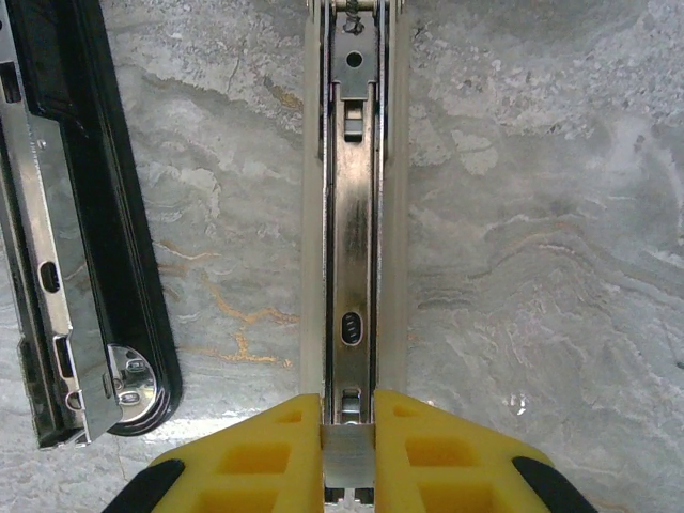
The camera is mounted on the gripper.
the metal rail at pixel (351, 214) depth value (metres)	0.11
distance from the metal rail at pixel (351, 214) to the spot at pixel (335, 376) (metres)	0.04
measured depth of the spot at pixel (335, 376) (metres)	0.11
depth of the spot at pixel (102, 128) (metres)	0.13
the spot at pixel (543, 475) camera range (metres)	0.06
